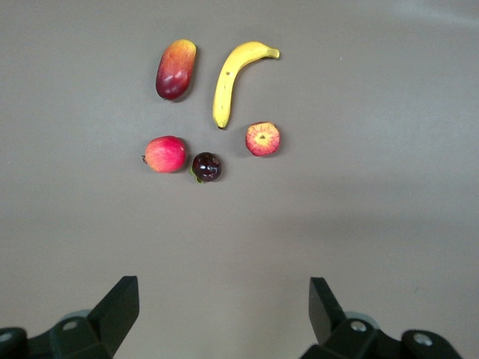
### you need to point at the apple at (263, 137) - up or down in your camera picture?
up

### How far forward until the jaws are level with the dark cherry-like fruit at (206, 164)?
0.420 metres

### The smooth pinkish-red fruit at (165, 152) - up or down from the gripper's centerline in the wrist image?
up

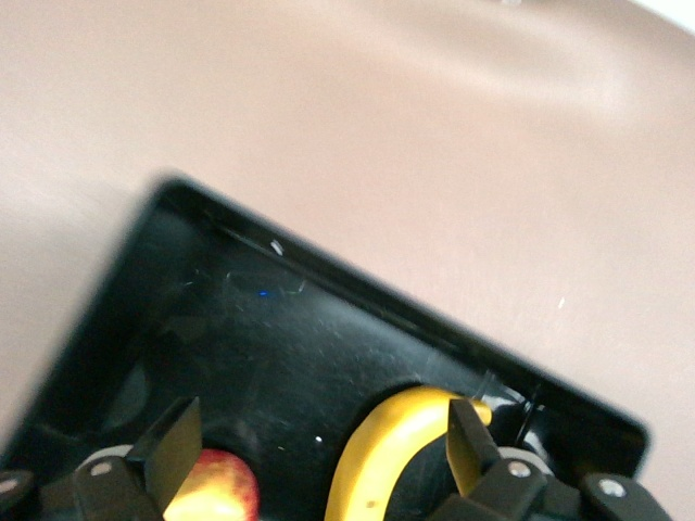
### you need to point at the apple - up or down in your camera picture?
down

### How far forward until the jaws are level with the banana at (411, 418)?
0.115 metres

